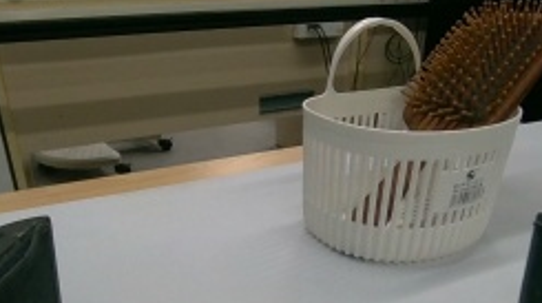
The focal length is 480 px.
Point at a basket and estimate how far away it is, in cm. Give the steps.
Pixel: (386, 204)
Edges: (305, 102), (495, 207)
Size in the image = sqrt((495 - 305)^2 + (207 - 102)^2) = 217 px
Real size ≈ 15.7 cm
Distance = focal length * real size / size in the image = 480 * 15.7 / 217 = 34.7 cm
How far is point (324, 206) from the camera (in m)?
0.351
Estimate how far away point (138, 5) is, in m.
1.310
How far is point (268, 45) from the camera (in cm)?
154.0
